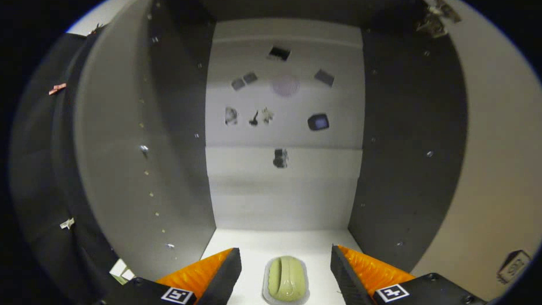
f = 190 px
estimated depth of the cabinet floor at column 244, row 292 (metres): 0.213
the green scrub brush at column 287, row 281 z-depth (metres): 0.214
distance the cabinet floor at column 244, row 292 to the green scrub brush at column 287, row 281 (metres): 0.073
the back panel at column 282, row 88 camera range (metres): 0.370
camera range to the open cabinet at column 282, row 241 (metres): 0.362
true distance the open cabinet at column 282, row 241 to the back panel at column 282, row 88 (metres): 0.368
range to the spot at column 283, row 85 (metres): 0.369
